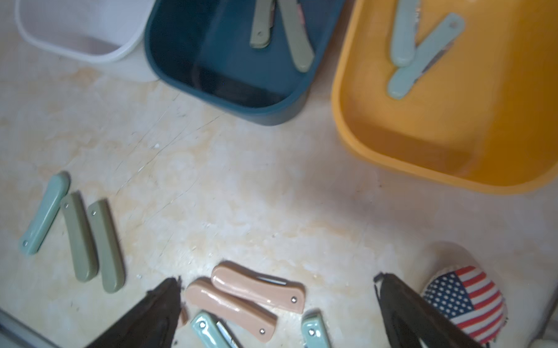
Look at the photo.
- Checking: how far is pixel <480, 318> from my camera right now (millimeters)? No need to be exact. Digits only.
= 166
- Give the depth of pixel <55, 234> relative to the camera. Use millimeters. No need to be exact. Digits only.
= 256
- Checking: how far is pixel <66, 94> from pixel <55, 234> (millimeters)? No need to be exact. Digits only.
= 174
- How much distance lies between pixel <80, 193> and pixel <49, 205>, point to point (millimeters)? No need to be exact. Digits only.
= 36
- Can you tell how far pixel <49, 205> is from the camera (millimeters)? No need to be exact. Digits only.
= 251
